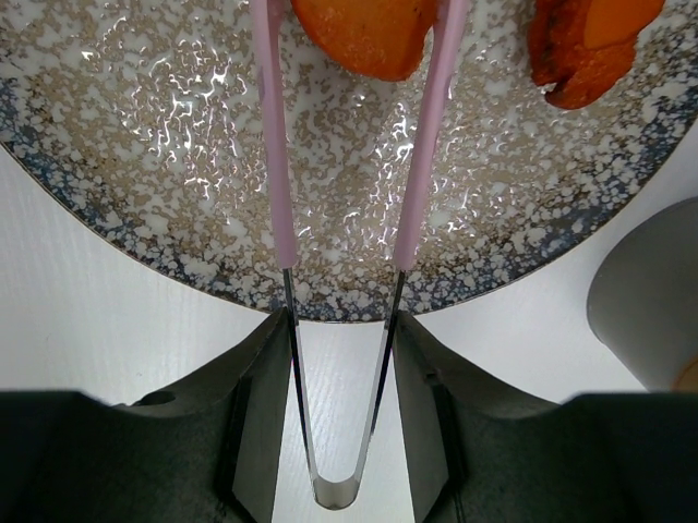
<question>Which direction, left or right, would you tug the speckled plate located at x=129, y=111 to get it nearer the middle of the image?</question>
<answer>Right</answer>
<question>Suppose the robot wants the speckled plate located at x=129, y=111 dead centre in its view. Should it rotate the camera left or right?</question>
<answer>Left</answer>
